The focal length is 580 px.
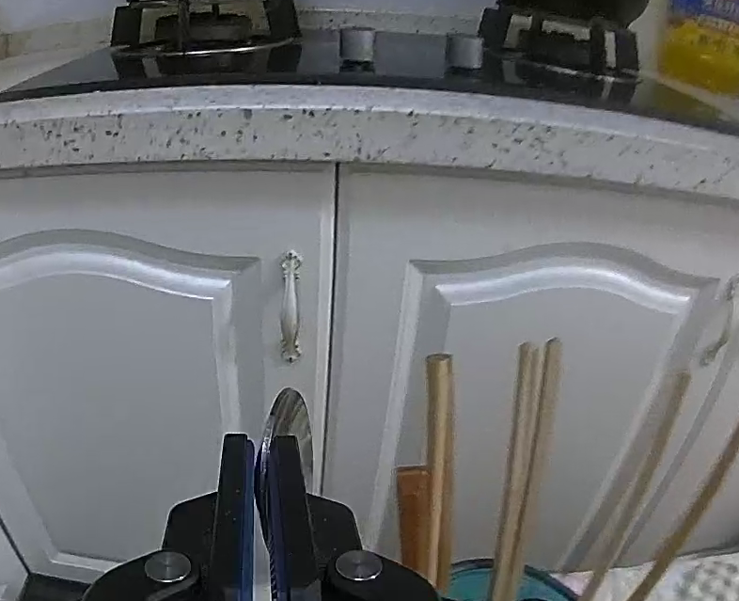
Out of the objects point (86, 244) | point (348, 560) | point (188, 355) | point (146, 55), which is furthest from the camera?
point (146, 55)

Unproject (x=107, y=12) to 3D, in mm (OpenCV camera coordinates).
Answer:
(-416, -492, 814)

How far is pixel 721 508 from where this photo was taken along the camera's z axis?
0.71 meters

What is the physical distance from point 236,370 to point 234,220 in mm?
150

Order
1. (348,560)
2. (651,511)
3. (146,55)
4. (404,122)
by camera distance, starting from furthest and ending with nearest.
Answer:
(651,511) → (146,55) → (404,122) → (348,560)

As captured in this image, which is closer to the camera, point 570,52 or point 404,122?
point 404,122

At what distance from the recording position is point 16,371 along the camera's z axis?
510mm

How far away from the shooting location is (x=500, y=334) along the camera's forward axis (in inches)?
20.33

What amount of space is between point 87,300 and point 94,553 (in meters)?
0.44

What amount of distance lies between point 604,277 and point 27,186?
500 mm

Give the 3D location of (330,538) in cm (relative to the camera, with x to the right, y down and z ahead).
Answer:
(-0.5, 3.9, 9.0)

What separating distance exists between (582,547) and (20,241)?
77.5cm

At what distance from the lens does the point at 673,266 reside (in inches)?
19.32

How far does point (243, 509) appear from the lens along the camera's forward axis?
96 millimetres

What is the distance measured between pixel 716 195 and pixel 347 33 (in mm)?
349

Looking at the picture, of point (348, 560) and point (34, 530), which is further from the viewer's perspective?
point (34, 530)

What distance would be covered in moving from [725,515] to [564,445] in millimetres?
402

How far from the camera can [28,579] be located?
28.32 inches

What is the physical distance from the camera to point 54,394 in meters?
0.53

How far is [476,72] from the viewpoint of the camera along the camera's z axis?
1.619 feet

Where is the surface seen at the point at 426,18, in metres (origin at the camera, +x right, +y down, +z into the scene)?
(0.110, -0.461, 0.876)

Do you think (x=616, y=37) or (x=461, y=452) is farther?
(x=616, y=37)

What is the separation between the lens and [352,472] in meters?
0.60
